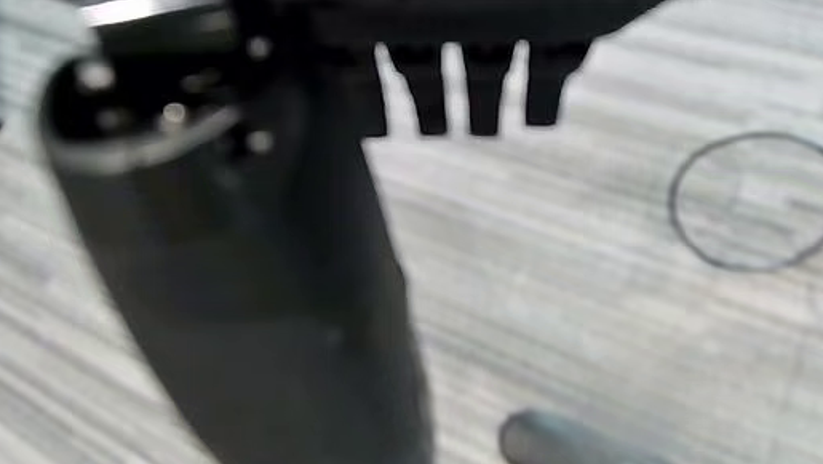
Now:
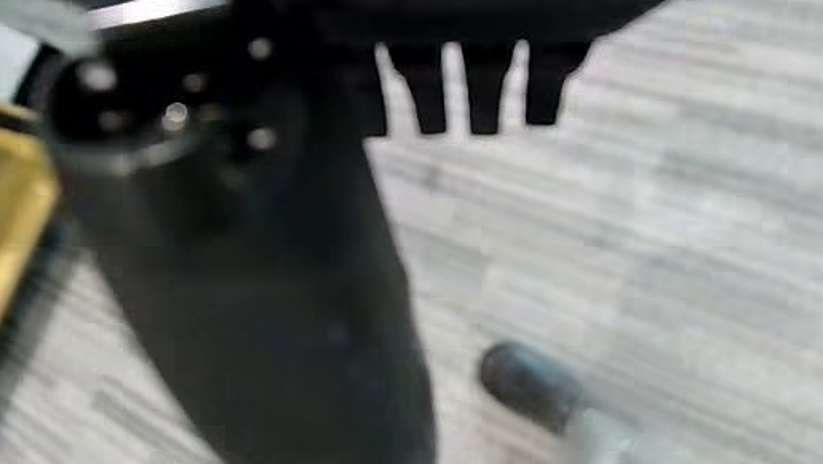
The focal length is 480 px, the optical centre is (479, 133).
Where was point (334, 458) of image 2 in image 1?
on the gripper
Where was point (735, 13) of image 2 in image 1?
hidden
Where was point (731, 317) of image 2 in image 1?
[478, 248]
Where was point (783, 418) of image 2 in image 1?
[506, 328]
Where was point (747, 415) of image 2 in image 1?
[478, 326]
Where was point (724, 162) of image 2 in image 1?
hidden
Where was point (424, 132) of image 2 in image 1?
on the gripper
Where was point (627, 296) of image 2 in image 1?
[401, 233]
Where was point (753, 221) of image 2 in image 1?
[508, 170]
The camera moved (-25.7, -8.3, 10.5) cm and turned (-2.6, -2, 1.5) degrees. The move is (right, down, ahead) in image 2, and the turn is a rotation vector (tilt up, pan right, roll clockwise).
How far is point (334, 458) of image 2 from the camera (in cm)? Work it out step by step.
Match in image 1: it moves with the camera, so can't triangulate
Depth by eye ≈ 7.7 cm
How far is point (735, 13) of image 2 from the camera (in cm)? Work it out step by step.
Match in image 1: hidden, so can't triangulate
Depth by eye ≈ 64.4 cm
